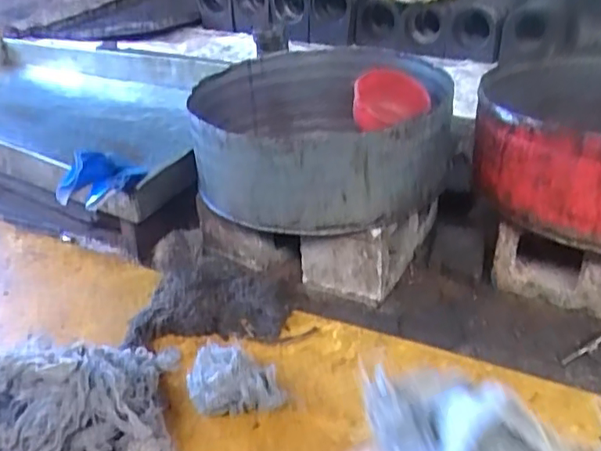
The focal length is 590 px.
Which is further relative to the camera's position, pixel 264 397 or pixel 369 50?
pixel 369 50

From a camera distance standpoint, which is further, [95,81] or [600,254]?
[95,81]

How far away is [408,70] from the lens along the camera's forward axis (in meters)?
1.361

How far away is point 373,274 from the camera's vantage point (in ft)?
3.748

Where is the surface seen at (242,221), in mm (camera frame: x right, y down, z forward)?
(-116, -9, 1182)

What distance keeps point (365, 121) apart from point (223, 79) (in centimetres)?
37.9

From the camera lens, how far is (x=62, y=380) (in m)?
0.858

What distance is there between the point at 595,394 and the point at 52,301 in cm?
110.2

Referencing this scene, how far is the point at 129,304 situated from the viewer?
125.0cm

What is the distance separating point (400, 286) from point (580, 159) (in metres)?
0.434

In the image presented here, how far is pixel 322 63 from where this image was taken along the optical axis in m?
1.450

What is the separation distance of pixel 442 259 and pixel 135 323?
64.8cm

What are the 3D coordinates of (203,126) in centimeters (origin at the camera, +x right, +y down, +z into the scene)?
(-18.4, -18.8, 111.9)

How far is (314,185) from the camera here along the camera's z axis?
3.516ft

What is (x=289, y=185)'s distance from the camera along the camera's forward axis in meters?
1.095

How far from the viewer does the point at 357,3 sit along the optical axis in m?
2.657

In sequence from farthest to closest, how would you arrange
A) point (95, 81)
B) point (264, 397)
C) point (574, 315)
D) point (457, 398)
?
point (95, 81)
point (574, 315)
point (264, 397)
point (457, 398)

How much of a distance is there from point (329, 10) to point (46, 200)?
163.4 centimetres

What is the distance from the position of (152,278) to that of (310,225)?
44.0cm

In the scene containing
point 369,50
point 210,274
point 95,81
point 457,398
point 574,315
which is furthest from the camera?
point 95,81

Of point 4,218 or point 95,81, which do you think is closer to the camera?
point 4,218

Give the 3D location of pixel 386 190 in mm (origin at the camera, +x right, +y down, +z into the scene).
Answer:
(158, -64, 1083)

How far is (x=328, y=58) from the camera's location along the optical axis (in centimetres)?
144.5
